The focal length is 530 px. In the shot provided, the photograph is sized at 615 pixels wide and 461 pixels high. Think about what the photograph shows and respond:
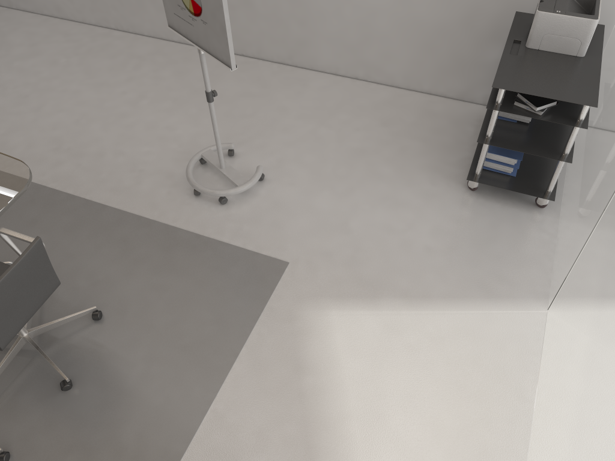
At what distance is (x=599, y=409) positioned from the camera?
174 cm

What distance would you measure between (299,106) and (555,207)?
6.94 feet

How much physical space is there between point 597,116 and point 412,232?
132cm

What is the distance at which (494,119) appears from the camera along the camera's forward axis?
3235 millimetres

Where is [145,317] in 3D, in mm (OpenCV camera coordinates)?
(-931, 499, 3063)

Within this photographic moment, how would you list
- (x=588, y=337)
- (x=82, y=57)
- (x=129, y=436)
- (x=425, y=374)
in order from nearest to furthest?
(x=588, y=337), (x=129, y=436), (x=425, y=374), (x=82, y=57)

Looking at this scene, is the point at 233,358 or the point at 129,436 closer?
the point at 129,436

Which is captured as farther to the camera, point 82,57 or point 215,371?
point 82,57

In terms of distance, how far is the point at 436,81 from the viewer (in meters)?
4.39

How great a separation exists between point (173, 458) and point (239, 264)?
1.19m

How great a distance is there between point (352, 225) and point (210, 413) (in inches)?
58.5

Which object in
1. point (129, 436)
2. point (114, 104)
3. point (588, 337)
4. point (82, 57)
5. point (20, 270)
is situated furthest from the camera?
point (82, 57)

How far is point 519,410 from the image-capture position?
8.71 ft

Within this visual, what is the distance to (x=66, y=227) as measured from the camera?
11.6 feet

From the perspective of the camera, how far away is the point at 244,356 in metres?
2.89

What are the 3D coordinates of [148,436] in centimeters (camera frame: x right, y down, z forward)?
(-78, 101, 260)

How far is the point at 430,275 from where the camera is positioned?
10.6 ft

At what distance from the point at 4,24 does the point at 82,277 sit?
146 inches

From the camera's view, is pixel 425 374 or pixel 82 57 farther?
pixel 82 57

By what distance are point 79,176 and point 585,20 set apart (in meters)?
3.48

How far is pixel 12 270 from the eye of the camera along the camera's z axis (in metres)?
2.31

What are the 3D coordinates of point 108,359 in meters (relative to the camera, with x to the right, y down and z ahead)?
(-1.08, 0.70, 2.89)

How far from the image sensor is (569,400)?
2.10 meters
